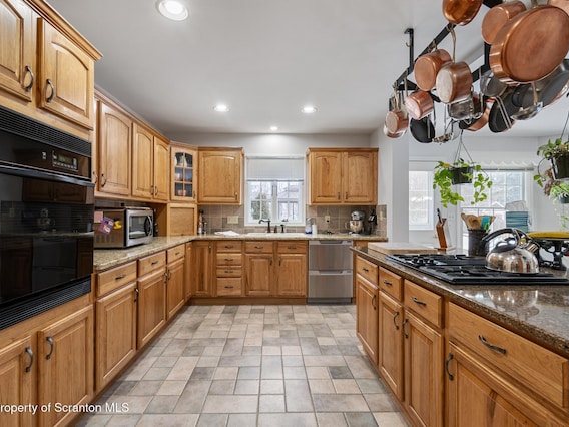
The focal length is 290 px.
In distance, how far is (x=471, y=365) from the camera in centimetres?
107

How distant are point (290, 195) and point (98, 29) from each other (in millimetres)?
3188

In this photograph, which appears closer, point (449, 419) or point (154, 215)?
point (449, 419)

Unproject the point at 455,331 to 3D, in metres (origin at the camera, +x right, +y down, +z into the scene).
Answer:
(0.67, 0.47, 1.17)

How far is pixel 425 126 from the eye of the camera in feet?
7.40

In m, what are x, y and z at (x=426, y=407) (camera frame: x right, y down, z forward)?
(0.66, 0.90, 1.38)

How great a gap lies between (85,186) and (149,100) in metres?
1.93

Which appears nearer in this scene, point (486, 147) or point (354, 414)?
point (354, 414)

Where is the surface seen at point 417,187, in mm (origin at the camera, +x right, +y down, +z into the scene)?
(2207, -425, 4921)

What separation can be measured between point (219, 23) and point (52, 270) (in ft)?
5.67

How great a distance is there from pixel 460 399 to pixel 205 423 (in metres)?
1.32

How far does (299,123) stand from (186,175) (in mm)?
1723

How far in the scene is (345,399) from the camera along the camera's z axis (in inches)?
73.8

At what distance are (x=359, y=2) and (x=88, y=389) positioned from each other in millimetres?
2709

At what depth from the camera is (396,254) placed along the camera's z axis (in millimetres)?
2174

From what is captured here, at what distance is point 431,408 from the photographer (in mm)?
1325

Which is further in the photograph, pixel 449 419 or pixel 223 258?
pixel 223 258

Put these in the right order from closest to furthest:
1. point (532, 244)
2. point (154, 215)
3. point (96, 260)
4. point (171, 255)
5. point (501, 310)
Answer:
point (501, 310) → point (532, 244) → point (96, 260) → point (171, 255) → point (154, 215)

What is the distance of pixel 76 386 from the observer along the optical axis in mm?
1476

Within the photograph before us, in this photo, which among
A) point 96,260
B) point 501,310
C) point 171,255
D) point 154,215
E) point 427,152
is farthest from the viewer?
point 427,152

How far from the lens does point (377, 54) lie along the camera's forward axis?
2260 mm

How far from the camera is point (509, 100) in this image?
5.30ft

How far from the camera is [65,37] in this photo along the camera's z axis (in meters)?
1.41
